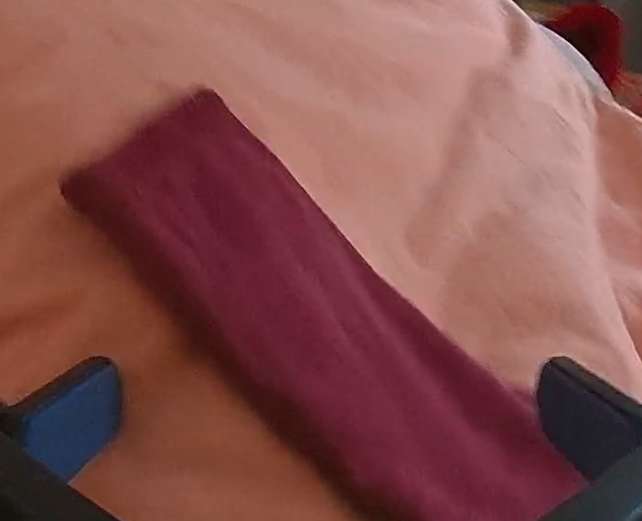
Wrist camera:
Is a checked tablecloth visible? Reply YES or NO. NO.
what is distance of the long dark red sleeve at (251, 264) to the camera
Answer in cm. Digits only. 19.3
How far does the camera sit from the point at (349, 370) (cm)? Digits only. 19.4
